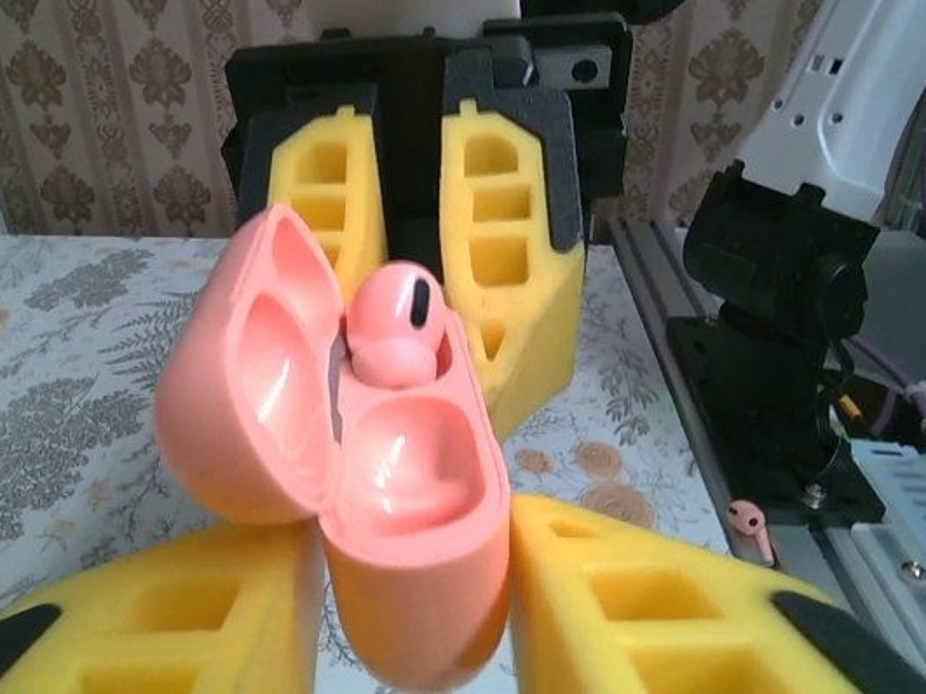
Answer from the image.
> quick one: does the earbud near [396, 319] move right or left to get to the lid?
Left.
> To reach the lid, does the case near [442, 506] need to go left or right, judging by the image?
Left.
> Seen from the camera, does the lid have to move closer or farther to get over to the earbud?
Farther.
> Which vertical direction in the frame gets the case near [442, 506] over to the earbud?
Up.
